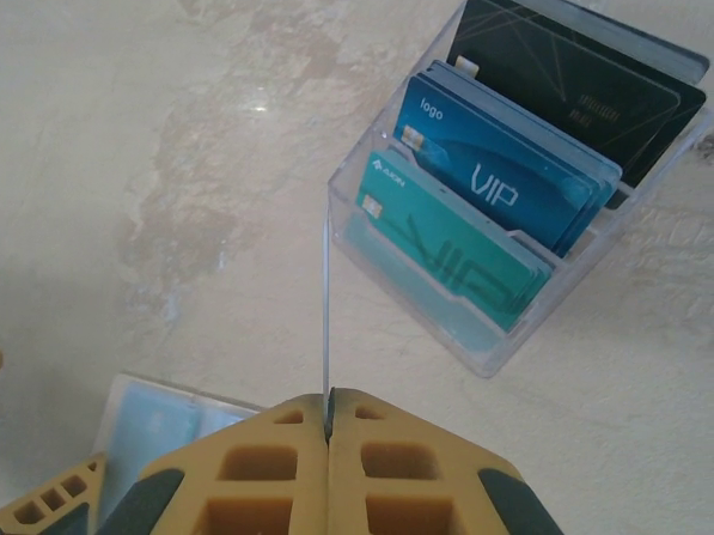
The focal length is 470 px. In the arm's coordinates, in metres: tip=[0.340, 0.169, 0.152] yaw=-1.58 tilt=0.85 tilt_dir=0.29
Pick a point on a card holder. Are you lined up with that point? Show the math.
Card holder: at (481, 334)
Going straight down, the gripper lands at: (428, 410)
Gap right in the image ≈ 0.027 m
Gap up in the image ≈ 0.030 m
Image right, in the arm's axes = (cos(yaw), sin(yaw)) = (cos(-1.58), sin(-1.58)) = (-0.009, -1.000)
Image up, in the arm's axes = (-sin(yaw), cos(yaw)) = (1.000, -0.009)
Move = gap right × image right + gap up × image up = 0.027 × (-0.009, -1.000) + 0.030 × (1.000, -0.009) = (0.030, -0.027) m
Goal = tip + move = (0.340, 0.169) + (0.030, -0.027) = (0.370, 0.142) m
Length of the move = √(0.030² + (-0.027)²) = 0.040 m
Lined up (within 0.02 m)? 0.040 ≥ 0.02, so no
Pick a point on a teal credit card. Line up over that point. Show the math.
Teal credit card: at (465, 253)
Going straight down, the gripper lands at: (428, 410)
Gap right in the image ≈ 0.024 m
Gap up in the image ≈ 0.060 m
Image right, in the arm's axes = (cos(yaw), sin(yaw)) = (cos(-1.58), sin(-1.58)) = (-0.009, -1.000)
Image up, in the arm's axes = (-sin(yaw), cos(yaw)) = (1.000, -0.009)
Move = gap right × image right + gap up × image up = 0.024 × (-0.009, -1.000) + 0.060 × (1.000, -0.009) = (0.060, -0.025) m
Goal = tip + move = (0.340, 0.169) + (0.060, -0.025) = (0.400, 0.144) m
Length of the move = √(0.060² + (-0.025)²) = 0.065 m
Lined up to begin with (within 0.02 m)? 0.065 ≥ 0.02, so no
